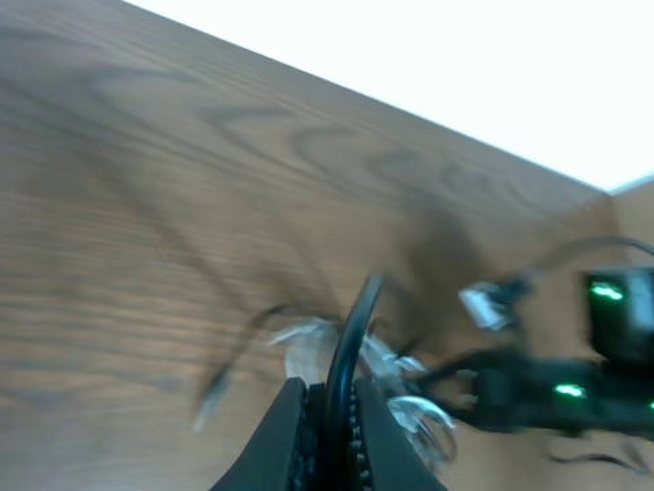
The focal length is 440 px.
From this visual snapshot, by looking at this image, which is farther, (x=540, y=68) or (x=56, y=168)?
(x=540, y=68)

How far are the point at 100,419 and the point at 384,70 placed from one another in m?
0.463

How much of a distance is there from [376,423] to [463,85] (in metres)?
0.583

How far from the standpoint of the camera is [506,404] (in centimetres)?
34.1

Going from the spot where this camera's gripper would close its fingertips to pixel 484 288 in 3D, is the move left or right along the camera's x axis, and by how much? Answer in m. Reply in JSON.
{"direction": "right", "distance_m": 0.145}

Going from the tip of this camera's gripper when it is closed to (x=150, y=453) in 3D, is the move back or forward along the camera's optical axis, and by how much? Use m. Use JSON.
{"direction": "forward", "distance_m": 0.211}

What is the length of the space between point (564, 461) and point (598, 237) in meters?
0.470

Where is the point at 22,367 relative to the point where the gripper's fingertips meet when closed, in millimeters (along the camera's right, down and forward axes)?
(-194, 44, 186)

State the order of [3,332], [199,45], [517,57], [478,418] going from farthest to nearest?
1. [517,57]
2. [199,45]
3. [478,418]
4. [3,332]

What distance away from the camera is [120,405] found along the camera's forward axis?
30.6 cm

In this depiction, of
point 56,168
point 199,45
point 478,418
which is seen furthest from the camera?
point 199,45

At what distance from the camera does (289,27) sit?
1.505 ft

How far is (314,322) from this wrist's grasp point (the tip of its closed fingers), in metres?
0.325

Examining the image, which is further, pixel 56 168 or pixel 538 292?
pixel 538 292

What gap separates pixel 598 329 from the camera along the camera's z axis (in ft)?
1.058

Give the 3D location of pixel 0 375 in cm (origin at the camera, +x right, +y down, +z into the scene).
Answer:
(-20.3, 8.1, 27.4)

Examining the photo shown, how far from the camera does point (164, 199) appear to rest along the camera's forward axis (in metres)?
0.372

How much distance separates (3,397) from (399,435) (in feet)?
0.984

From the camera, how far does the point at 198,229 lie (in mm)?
381

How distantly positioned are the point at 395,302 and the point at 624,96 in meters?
0.476

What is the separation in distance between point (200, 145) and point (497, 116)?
1.486 feet

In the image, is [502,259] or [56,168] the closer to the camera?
[56,168]

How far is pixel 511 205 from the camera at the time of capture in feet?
2.301

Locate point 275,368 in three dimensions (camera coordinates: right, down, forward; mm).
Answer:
(-44, 106, 381)

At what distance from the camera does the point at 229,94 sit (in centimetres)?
44.7

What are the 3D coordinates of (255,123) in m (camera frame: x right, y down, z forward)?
(-0.073, -0.125, 0.454)

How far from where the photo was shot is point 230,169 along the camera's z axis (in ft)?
1.378
